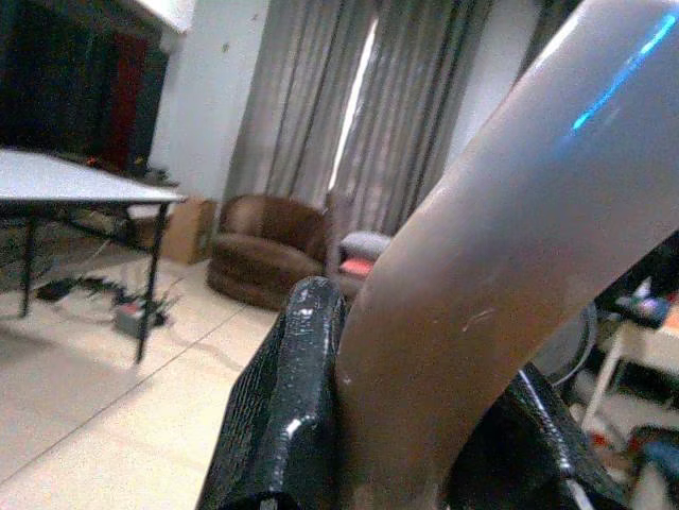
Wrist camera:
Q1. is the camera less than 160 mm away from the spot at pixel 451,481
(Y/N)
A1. Y

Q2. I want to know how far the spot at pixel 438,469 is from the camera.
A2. 62 mm

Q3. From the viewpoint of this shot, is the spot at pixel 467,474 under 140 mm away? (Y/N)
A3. Y

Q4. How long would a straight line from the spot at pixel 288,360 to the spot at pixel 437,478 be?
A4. 28 mm

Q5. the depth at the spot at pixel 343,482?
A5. 64 mm

